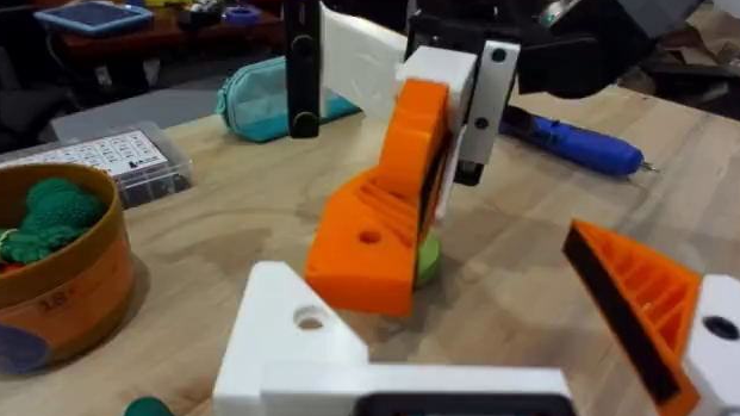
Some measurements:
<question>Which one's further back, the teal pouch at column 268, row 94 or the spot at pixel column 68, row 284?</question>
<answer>the teal pouch at column 268, row 94</answer>
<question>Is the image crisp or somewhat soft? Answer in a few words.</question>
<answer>Somewhat soft and slightly blurry</answer>
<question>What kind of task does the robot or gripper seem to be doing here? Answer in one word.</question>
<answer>Grasping</answer>
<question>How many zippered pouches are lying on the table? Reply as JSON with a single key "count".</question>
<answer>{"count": 1}</answer>
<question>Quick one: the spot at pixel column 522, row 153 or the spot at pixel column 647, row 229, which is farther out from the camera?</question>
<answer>the spot at pixel column 522, row 153</answer>
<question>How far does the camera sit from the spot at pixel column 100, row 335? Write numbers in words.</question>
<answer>three hundred fifteen millimetres</answer>
